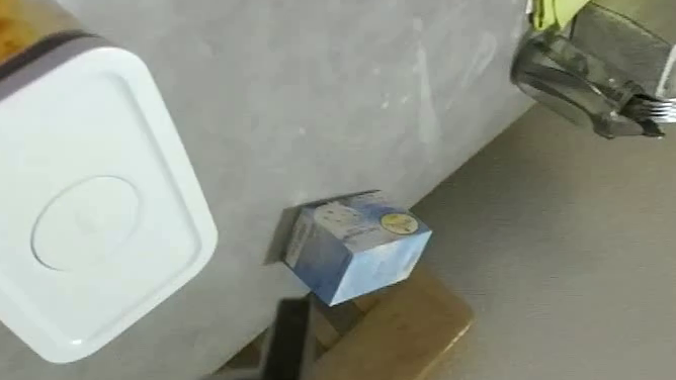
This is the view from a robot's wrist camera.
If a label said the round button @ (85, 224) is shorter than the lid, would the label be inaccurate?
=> no
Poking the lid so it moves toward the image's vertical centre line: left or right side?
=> left
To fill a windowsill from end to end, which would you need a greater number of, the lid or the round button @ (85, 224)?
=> the round button
